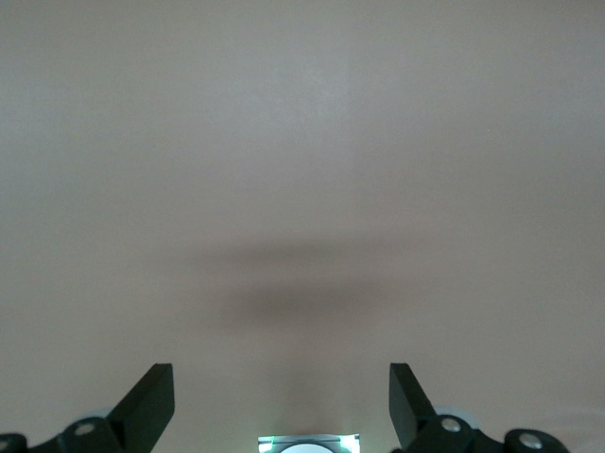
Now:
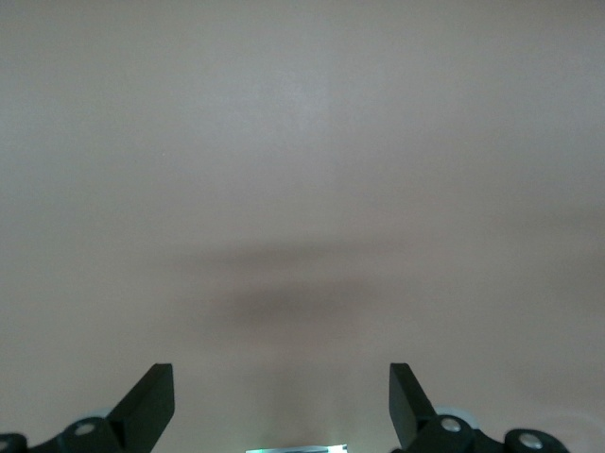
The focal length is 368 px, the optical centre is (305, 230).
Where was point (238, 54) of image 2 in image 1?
[258, 37]
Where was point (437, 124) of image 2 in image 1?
[459, 111]
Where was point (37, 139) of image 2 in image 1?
[57, 122]
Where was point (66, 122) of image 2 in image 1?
[85, 105]
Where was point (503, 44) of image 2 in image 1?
[530, 28]
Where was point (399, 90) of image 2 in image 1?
[421, 75]
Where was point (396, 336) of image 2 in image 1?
[412, 327]
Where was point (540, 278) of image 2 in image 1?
[561, 272]
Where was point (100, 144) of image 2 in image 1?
[118, 128]
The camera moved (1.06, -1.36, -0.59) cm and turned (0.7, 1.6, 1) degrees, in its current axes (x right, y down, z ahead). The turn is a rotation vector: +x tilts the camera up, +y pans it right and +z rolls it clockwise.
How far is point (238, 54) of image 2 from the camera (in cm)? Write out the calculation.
Same point in image 1: (258, 37)
Lens distortion: small
Corrected for the turn = (258, 37) rotated by (-0.7, -1.6, -1) degrees = (245, 43)
Disparity in y = 43 - 54 = -11 px
Pixels from centre = 43 - 230 = -187 px
Depth = (focal length × move down - pixels from centre × move ahead) / disparity = (368 × (-1.36) - (-187) × (-0.59)) / (-11) = (-500.48 - 110.33) / (-11) = -610.81 / (-11) = 55.5 cm
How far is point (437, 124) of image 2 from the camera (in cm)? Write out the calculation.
Same point in image 1: (459, 111)
Lens distortion: small
Corrected for the turn = (459, 111) rotated by (-0.7, -1.6, -1) degrees = (444, 115)
Disparity in y = 115 - 124 = -9 px, too small to triangulate
Depth by eye ≈ 58.7 cm
